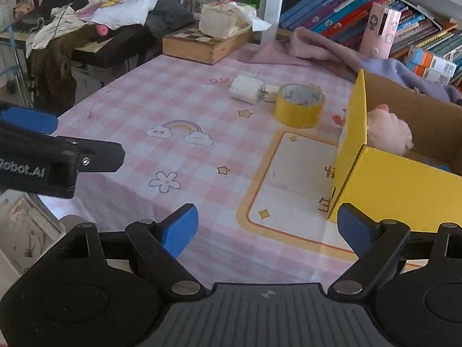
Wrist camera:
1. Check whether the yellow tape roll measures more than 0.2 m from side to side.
No.
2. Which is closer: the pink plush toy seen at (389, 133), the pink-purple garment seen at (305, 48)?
The pink plush toy.
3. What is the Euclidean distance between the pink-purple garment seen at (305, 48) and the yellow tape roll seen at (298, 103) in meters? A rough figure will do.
0.24 m.
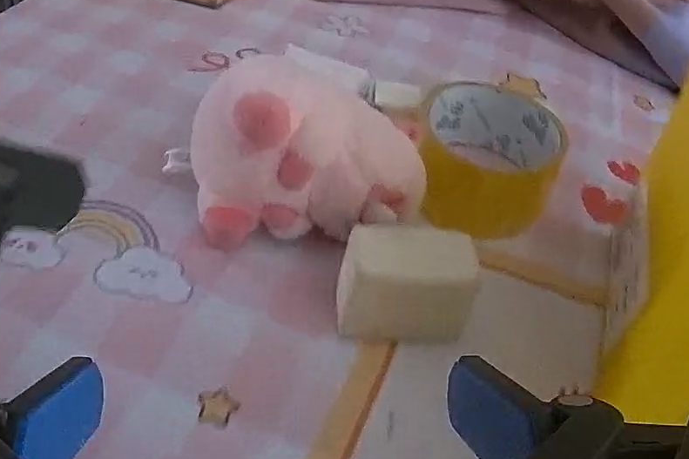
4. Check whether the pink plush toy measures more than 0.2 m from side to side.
No.
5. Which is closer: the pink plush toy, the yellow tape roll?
The pink plush toy.
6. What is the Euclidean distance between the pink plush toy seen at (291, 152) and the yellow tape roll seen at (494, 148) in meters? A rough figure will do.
0.16 m.
